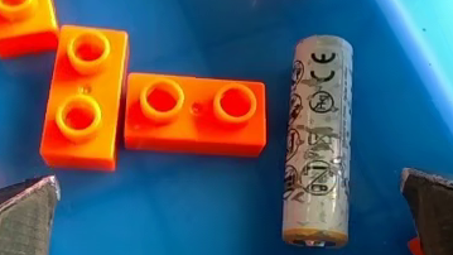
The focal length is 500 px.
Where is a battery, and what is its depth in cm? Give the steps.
Position in the image: (317, 150)
Endpoints: (315, 245), (321, 35)
Span in pixels = sqrt((321 - 315)^2 + (245 - 35)^2) = 210 px
True span ≈ 5.3 cm
Depth = focal length * true span / span in pixels = 500 * 5.3 / 210 = 12.6 cm
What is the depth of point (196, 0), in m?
0.141
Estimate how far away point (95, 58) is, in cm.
12.4
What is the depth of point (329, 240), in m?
0.114
